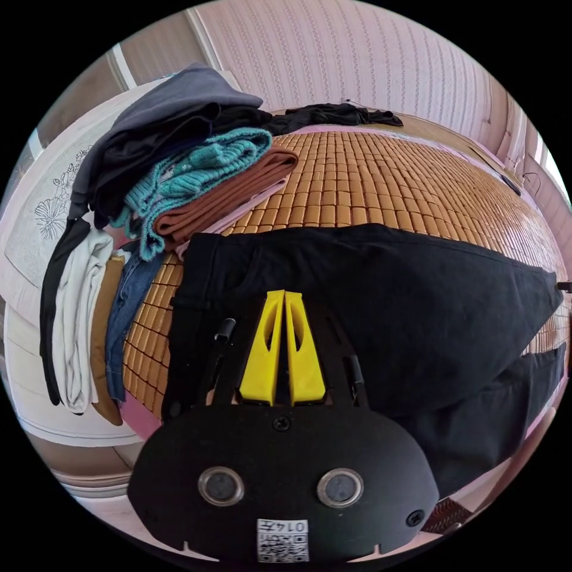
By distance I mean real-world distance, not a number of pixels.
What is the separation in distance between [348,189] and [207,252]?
0.978 feet

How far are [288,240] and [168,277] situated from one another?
0.846 feet

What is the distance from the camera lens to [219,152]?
0.171 m

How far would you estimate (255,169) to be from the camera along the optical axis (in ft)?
0.800

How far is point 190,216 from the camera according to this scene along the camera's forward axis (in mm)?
236

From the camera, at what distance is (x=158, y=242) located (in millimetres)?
227

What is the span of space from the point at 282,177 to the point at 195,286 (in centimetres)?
27.2

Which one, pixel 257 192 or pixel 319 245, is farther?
pixel 257 192

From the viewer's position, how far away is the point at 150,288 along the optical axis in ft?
0.972

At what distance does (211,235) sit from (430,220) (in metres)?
0.399

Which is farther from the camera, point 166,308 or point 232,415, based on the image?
point 166,308

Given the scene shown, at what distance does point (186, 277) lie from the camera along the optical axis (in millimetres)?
226

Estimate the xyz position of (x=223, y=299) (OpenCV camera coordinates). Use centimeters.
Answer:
(-8.1, 1.0, 20.3)

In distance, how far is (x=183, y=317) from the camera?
0.677 ft

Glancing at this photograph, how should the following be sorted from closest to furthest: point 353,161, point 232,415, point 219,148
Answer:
point 232,415 < point 219,148 < point 353,161

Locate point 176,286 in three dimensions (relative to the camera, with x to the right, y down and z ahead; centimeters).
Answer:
(-21.2, -1.0, 27.9)

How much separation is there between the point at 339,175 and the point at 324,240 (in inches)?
9.42

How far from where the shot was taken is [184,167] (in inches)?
6.95

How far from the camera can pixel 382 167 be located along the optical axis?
1.058 ft

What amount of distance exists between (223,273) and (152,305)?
200mm

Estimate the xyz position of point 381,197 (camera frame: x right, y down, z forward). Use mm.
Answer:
(186, -187, 272)

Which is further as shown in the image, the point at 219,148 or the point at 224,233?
the point at 224,233

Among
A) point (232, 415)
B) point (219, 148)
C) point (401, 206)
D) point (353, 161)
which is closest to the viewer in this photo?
point (232, 415)
